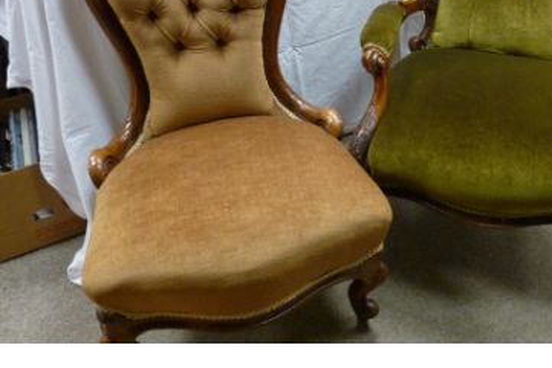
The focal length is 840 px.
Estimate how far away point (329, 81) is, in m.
2.185
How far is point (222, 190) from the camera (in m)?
1.558
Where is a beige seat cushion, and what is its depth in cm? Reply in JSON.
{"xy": [230, 220], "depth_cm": 150.7}
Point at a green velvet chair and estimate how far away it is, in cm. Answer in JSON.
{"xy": [513, 43], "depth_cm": 201.4}
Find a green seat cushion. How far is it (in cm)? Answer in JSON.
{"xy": [500, 135], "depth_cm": 172.4}
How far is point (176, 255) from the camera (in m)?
1.458
